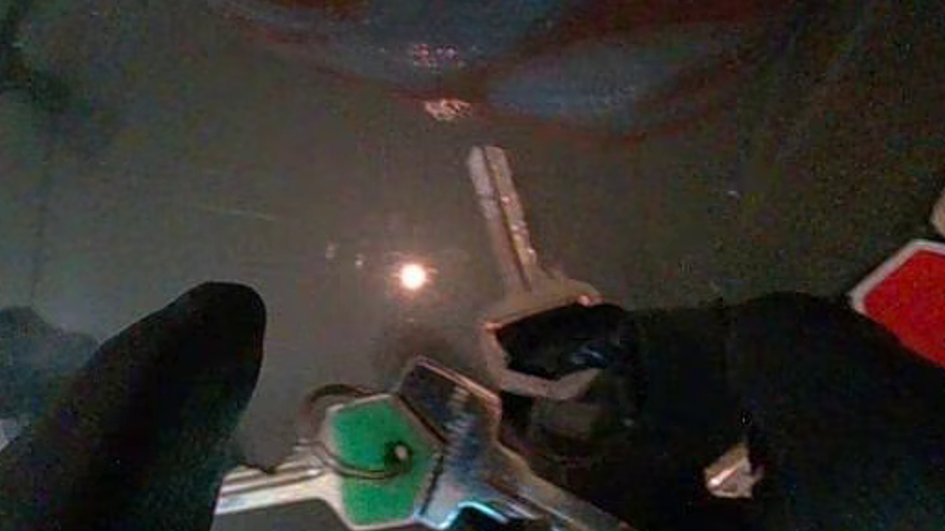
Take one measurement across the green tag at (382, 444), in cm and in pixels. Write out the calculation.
Real size ~ 2.0 cm
Edges: (373, 397), (399, 523)
Size in pixels = sqrt((399 - 373)**2 + (523 - 397)**2) = 129 px
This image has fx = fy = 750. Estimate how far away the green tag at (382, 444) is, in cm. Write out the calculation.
Distance = focal length * real size / size in pixels = 750 * 2.0 / 129 = 11.6 cm
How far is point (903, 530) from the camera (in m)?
0.064
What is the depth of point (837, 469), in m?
0.071
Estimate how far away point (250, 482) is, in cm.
12.2
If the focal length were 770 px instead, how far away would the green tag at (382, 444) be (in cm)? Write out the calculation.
Distance = focal length * real size / size in pixels = 770 * 2.0 / 129 = 11.9 cm
